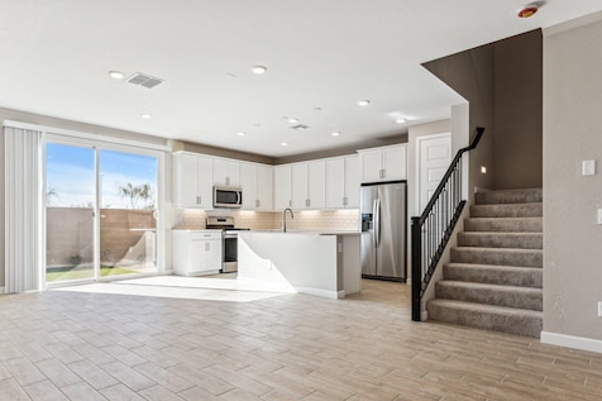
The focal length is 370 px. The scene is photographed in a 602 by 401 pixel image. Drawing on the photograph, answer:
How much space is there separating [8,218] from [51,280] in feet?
3.97

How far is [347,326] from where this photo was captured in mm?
3752

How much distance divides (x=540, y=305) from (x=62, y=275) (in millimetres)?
6802

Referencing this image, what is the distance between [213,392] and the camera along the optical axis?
222 cm

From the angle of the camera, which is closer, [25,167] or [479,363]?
[479,363]

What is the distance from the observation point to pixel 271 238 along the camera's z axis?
603 centimetres

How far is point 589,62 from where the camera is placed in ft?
11.1

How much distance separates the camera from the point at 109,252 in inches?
258

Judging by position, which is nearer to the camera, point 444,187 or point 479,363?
point 479,363

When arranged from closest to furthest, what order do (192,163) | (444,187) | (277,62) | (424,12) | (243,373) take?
(243,373)
(424,12)
(277,62)
(444,187)
(192,163)

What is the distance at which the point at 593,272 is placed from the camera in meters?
3.23

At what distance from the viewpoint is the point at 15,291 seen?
521cm

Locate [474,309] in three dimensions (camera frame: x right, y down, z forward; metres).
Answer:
(1.79, 1.14, 3.85)

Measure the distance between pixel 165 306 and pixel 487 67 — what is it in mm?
6266

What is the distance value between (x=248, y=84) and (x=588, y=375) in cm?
430

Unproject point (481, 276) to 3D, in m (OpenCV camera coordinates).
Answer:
(2.04, 0.88, 4.27)

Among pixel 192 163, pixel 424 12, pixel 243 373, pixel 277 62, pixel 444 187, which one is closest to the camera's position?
pixel 243 373

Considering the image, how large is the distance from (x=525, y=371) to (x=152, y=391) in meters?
2.64

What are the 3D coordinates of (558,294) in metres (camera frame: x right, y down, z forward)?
(2.28, 0.84, 3.37)

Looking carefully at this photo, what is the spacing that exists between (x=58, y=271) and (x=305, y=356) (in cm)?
509

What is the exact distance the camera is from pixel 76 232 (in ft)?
20.0

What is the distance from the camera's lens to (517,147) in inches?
251

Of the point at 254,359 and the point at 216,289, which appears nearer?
the point at 254,359
